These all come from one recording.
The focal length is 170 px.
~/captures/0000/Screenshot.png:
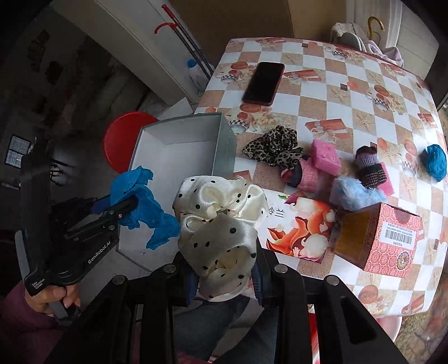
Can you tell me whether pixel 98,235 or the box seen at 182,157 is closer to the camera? It's pixel 98,235.
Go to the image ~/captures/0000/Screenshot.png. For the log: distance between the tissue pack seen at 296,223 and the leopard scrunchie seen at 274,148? Close to 140 mm.
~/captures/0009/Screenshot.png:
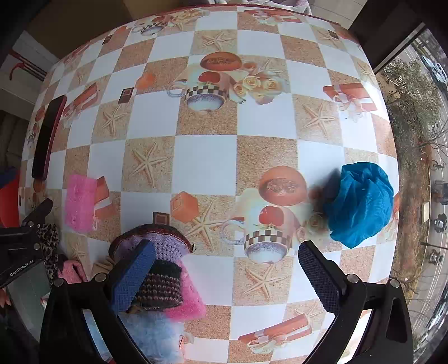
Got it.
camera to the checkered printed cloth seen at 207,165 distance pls 174 mm from the camera.
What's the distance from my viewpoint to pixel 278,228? It's 170 mm away.
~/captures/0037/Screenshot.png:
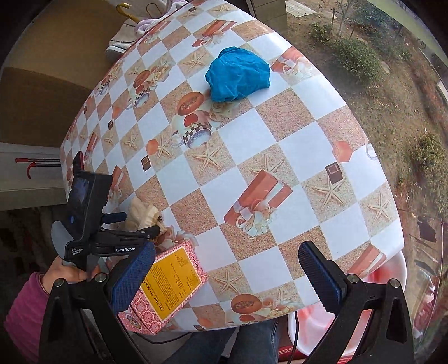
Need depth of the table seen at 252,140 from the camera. I'd say 235 mm.
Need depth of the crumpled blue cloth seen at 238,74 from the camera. The camera is 187 mm from the crumpled blue cloth seen at 238,74.
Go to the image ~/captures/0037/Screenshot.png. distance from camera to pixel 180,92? Depth: 269 mm.
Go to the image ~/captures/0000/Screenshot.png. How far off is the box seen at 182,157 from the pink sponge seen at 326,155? approx 316 mm
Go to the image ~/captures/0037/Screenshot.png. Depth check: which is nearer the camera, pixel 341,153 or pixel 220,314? Pixel 341,153 is closer.
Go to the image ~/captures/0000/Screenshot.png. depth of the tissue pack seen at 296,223 That's 236 mm.
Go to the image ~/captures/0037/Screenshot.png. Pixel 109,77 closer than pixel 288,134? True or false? False
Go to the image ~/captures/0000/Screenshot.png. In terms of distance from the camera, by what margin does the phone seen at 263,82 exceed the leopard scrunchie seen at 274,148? The phone seen at 263,82 sits 74 mm further back.
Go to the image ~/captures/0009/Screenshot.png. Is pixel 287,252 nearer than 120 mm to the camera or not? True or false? False
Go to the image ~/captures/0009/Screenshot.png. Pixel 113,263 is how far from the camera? Roughly 167 mm.
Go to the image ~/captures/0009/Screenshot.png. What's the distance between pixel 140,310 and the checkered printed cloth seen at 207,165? Just about 177 mm.
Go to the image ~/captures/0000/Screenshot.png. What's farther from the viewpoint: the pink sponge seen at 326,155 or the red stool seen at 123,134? The red stool, it's more distant.
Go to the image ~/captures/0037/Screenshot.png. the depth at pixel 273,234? 232 mm from the camera.
